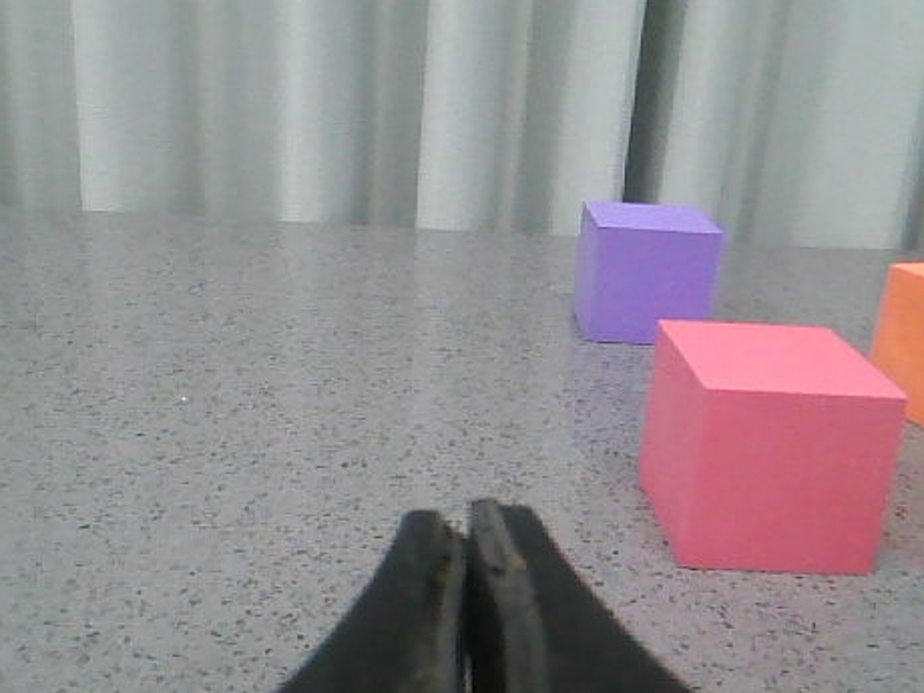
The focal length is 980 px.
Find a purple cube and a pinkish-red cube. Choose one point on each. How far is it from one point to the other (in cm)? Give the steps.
Purple cube: at (647, 258), depth ≈ 48.1 cm
Pinkish-red cube: at (772, 422), depth ≈ 28.8 cm
Difference across the image ≈ 6.6 cm
Depth difference = 48.1 − 28.8 = 19.3 cm
Straight-line distance = √(difference across the image² + depth difference²) = √(6.6² + 19.3²) = 20.4 cm
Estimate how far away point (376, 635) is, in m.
0.088
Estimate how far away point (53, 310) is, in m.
0.490
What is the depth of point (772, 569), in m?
0.305
